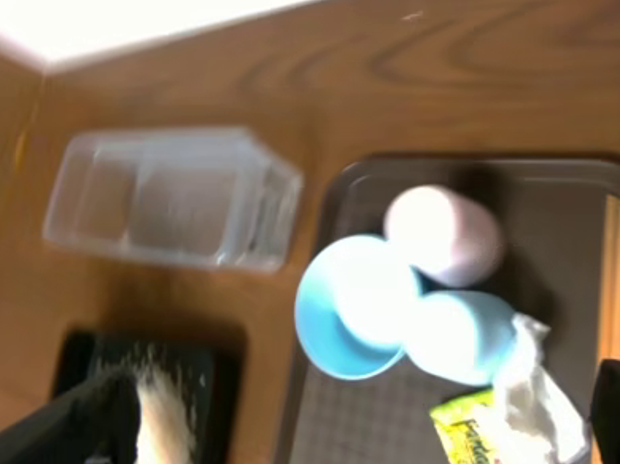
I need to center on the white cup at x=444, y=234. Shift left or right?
Easy: right.

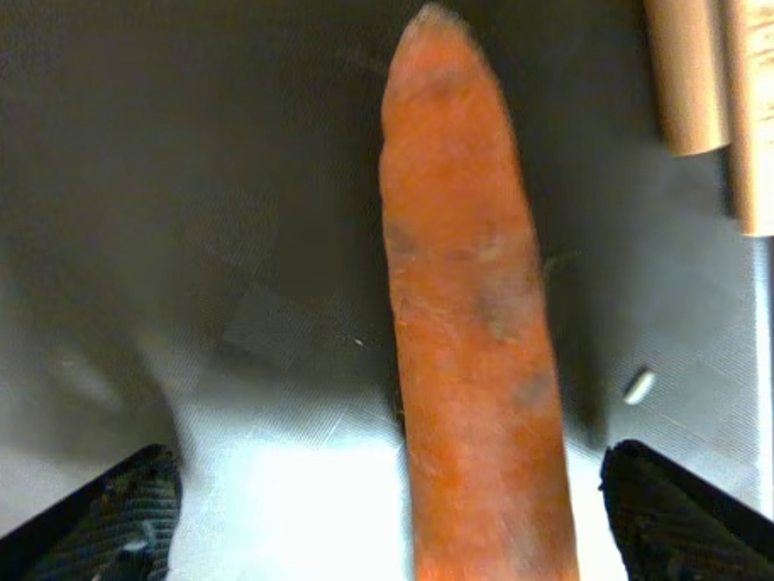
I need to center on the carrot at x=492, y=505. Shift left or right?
Easy: right.

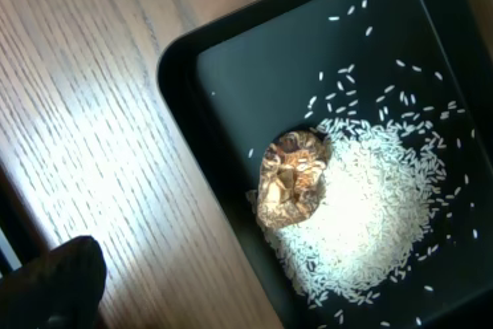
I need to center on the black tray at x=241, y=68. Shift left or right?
Easy: left.

